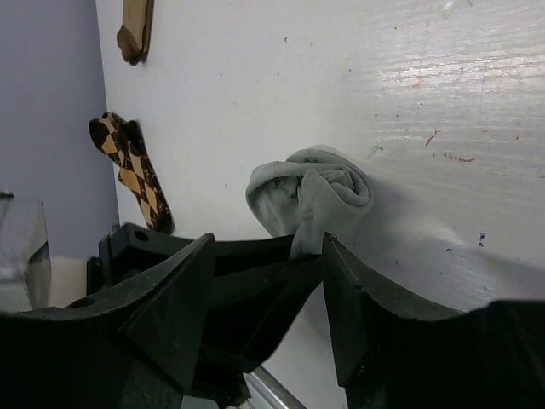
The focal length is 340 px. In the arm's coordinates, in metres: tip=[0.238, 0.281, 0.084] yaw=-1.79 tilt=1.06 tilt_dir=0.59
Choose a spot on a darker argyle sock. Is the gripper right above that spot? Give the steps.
Darker argyle sock: pixel (128, 166)
Where the gripper would land: (347, 223)
Gap right in the image ≈ -0.418 m
Gap up in the image ≈ -0.008 m, after correcting for the viewing angle (in raw pixels, the point is above the landing spot)
Image right, in the arm's axes = (cos(yaw), sin(yaw)) = (cos(-1.79), sin(-1.79)) = (-0.217, -0.976)
Image up, in the arm's axes = (-sin(yaw), cos(yaw)) = (0.976, -0.217)
Move = gap right × image right + gap up × image up = -0.418 × (-0.217, -0.976) + (-0.008) × (0.976, -0.217) = (0.083, 0.410) m
New position = tip + move = (0.238, 0.281) + (0.083, 0.410) = (0.321, 0.691) m
Distance to move = √(0.083² + 0.410²) = 0.418 m
Lined up (within 0.02 m)? 0.418 ≥ 0.02, so no
